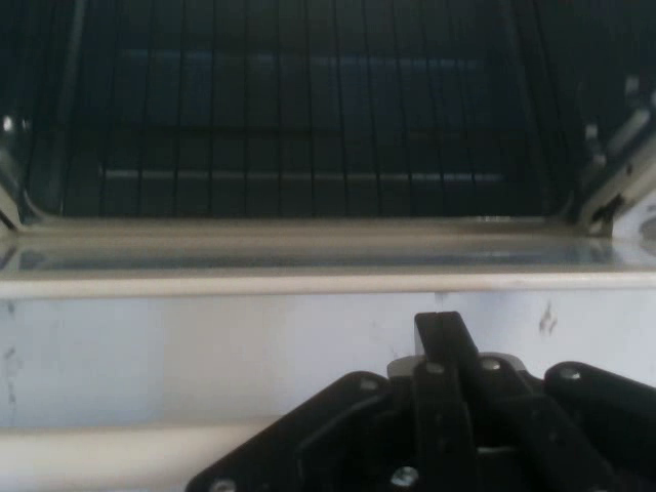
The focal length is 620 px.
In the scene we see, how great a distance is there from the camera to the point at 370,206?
446 millimetres

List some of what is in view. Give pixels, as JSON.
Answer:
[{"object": "dark wire rack", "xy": [308, 124]}, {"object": "handle bar", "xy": [101, 451]}]

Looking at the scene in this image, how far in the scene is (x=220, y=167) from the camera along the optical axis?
1.463ft

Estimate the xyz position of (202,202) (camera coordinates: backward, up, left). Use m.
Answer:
(-0.433, 0.030, 0.088)

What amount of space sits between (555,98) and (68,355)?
0.391 meters

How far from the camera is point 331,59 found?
489 millimetres

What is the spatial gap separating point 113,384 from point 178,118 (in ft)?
0.643

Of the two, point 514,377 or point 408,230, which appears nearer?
point 514,377

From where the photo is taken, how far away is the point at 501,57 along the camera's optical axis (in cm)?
50.1

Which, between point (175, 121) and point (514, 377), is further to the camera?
point (175, 121)

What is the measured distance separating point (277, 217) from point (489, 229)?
0.489 feet

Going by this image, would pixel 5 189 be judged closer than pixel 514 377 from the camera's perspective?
No

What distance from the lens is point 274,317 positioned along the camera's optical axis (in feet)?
1.438

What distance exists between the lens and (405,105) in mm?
481

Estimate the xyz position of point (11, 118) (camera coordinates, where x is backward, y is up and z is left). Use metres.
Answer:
(-0.380, 0.077, 0.192)

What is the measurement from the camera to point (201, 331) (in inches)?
17.20

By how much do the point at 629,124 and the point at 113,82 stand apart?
352 mm

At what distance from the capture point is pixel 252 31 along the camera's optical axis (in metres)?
0.489
